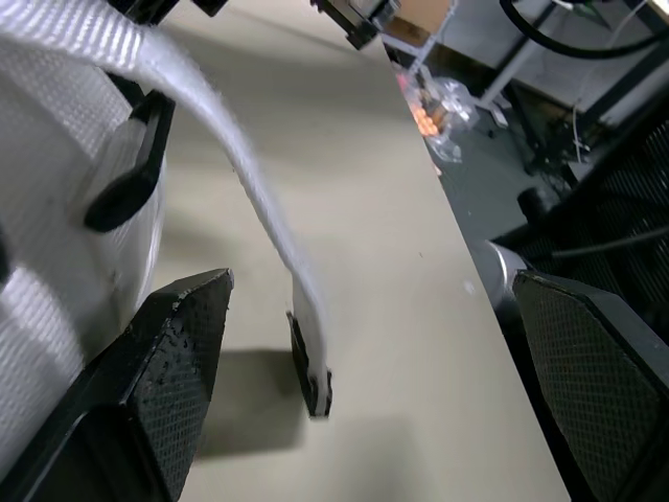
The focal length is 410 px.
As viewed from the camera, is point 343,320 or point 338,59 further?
point 338,59

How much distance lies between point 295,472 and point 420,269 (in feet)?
0.284

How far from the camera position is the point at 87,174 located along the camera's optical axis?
0.221 ft

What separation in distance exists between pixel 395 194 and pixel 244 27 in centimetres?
11.1

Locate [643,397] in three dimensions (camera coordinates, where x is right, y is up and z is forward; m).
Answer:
(0.044, -0.021, 0.059)

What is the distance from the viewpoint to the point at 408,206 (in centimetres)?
17.8

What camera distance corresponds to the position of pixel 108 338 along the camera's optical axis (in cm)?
7.0

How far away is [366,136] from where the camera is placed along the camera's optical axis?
0.194 metres

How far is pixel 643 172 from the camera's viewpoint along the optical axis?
0.425m

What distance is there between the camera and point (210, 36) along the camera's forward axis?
18.2cm

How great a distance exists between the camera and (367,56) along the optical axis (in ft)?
0.790

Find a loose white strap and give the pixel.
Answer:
(251, 178)

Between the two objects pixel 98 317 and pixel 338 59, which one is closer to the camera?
pixel 98 317

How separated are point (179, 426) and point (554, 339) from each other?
7.2 cm

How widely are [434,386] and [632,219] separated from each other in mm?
412

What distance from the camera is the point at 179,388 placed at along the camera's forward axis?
69 mm

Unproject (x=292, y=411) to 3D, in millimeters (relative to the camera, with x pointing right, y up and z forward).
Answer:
(-12, -42, 106)
